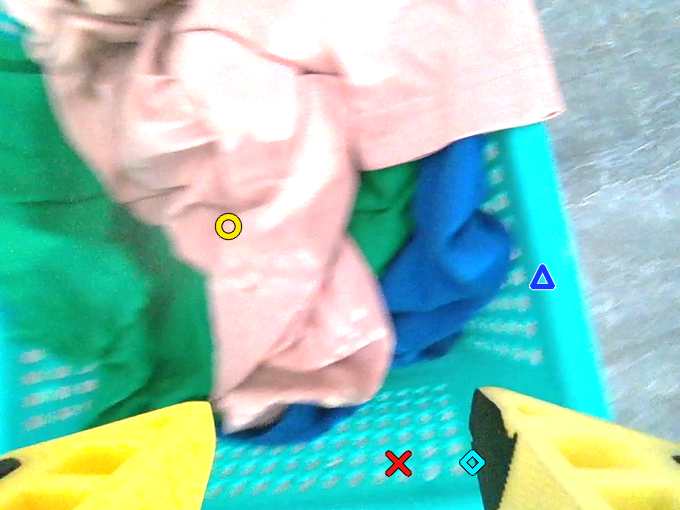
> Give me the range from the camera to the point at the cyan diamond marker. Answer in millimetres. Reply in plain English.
172 millimetres, roughly.
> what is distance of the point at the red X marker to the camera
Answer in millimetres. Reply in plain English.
Looks like 182 millimetres.
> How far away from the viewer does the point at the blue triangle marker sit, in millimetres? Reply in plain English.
156 millimetres or so.
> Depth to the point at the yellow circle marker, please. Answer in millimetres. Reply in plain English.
That's 204 millimetres.
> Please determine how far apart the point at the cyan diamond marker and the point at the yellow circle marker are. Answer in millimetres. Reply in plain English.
About 151 millimetres.
